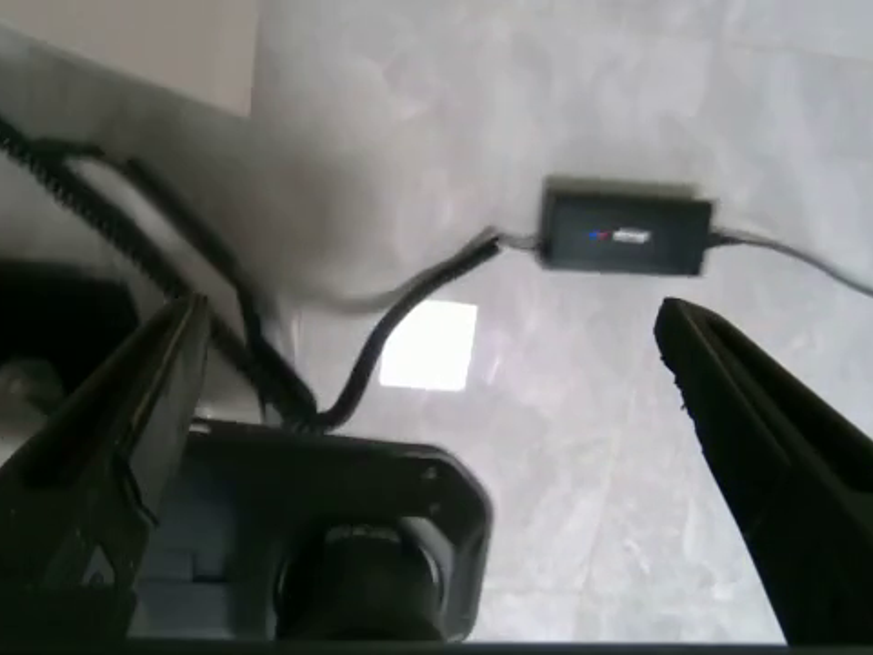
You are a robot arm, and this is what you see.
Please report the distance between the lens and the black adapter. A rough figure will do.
approx. 761 mm
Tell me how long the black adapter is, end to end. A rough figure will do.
approx. 224 mm
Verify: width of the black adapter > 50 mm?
yes
